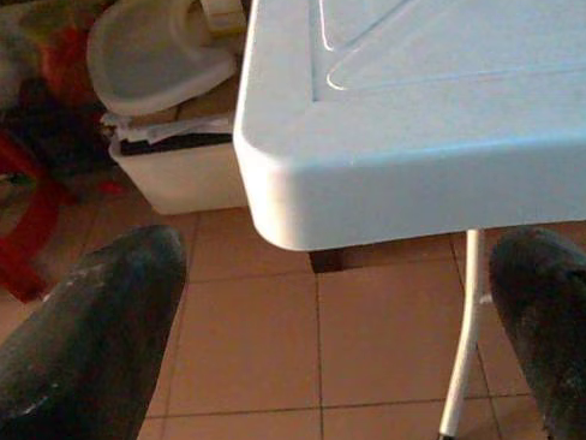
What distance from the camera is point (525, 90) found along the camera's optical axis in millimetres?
152

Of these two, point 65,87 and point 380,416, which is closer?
point 380,416

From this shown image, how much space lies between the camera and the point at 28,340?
63mm

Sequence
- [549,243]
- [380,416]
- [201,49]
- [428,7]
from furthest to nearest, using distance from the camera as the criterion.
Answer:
1. [201,49]
2. [380,416]
3. [428,7]
4. [549,243]

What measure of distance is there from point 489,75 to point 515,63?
0.44 inches

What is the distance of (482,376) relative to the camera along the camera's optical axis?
78.0cm

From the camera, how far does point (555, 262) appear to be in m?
0.08

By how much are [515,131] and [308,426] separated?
74.9 cm

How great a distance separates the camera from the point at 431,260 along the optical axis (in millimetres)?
921

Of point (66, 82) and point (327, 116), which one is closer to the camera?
point (327, 116)

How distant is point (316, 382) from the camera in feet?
2.73

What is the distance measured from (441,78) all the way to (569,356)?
115mm

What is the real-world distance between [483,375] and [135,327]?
0.82 m

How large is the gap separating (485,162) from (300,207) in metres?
0.06

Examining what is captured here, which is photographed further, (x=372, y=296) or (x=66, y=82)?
(x=66, y=82)

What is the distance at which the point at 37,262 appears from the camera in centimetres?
112.4

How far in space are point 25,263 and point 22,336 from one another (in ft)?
3.55

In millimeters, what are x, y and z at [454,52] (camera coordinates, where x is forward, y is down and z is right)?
(172, -59, 57)

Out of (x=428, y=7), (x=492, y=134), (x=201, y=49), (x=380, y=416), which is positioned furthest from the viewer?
(x=201, y=49)

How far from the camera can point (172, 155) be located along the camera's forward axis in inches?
38.23

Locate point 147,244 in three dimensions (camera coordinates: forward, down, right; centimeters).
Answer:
(8.5, 0.4, -2.5)

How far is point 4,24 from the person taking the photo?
1098 mm

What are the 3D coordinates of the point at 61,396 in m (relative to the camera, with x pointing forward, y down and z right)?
(0.058, 0.021, -0.027)
